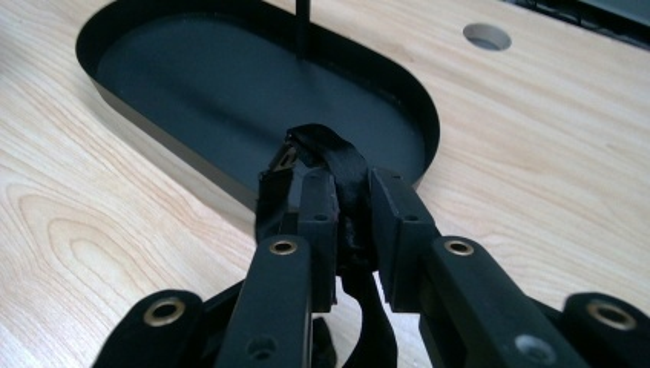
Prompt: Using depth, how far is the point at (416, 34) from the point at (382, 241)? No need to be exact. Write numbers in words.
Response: Twelve inches.

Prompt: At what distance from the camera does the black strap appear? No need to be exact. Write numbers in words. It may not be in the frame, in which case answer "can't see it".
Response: Five inches.

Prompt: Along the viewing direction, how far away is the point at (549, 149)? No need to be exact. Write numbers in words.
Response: Ten inches.

